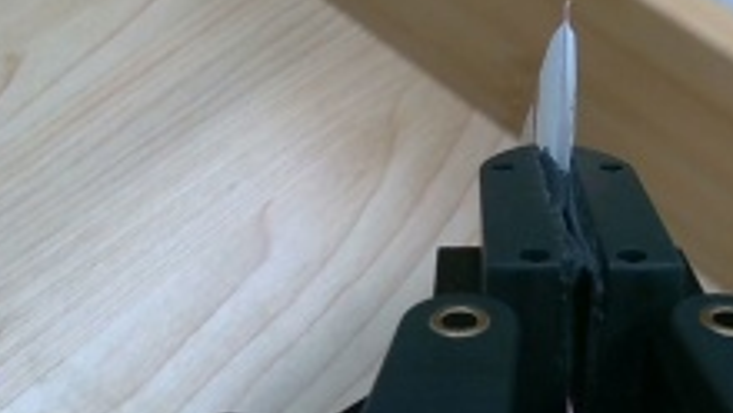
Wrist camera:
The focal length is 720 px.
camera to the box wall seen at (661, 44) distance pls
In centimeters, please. It's 15.9cm away.
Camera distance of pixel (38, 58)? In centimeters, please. It's 24.4cm away.
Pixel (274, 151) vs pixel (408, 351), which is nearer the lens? Pixel (408, 351), by the look of it.
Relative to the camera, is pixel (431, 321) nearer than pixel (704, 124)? yes
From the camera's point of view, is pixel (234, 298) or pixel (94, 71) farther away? Pixel (94, 71) is further.
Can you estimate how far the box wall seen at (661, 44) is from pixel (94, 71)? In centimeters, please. It comes to 17.1cm.
